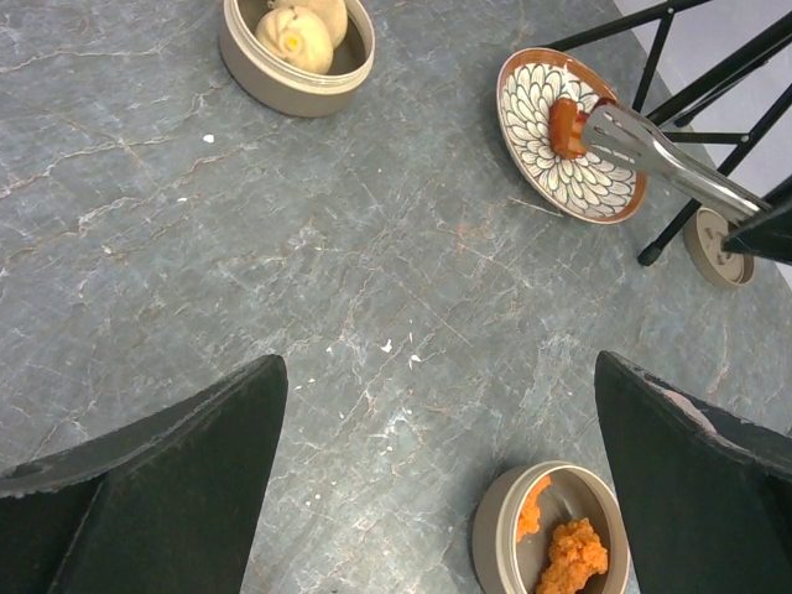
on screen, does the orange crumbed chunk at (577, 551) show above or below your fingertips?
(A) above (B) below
B
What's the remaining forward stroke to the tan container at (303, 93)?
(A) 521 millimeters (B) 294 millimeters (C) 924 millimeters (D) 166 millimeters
B
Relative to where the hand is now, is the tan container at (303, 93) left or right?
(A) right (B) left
B
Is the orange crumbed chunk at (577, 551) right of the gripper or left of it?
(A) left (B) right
B
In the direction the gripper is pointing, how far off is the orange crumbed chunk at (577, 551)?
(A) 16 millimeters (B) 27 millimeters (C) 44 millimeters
B
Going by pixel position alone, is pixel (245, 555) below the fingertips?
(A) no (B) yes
B
